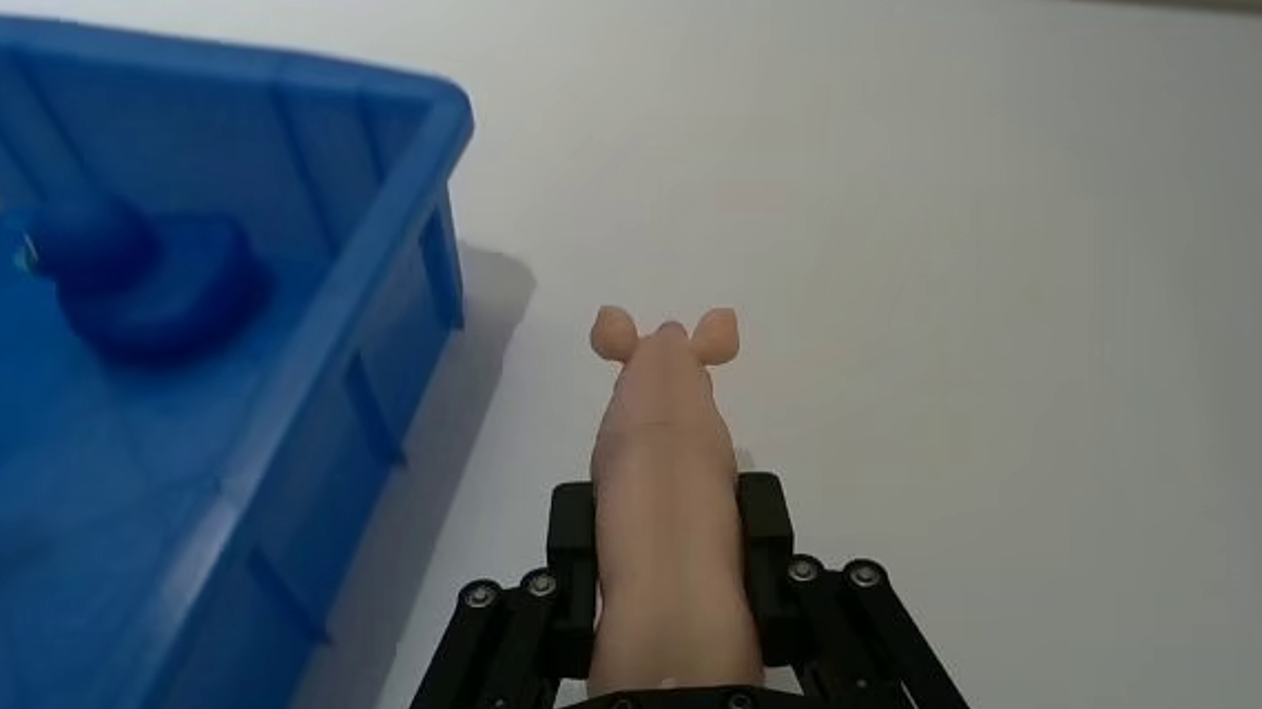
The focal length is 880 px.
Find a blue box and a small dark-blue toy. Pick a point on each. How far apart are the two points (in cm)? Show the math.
Blue box: pixel (149, 526), depth ≈ 21.4 cm
Small dark-blue toy: pixel (164, 286), depth ≈ 23.4 cm
Gap in the image plane ≈ 6.0 cm
Depth gap = 23.4 − 21.4 = 2.0 cm
Straight-line distance = √(gap in the image plane² + depth gap²) = √(6.0² + 2.0²) = 6.3 cm
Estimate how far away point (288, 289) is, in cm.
26.2
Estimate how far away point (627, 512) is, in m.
0.154
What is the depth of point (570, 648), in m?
0.146
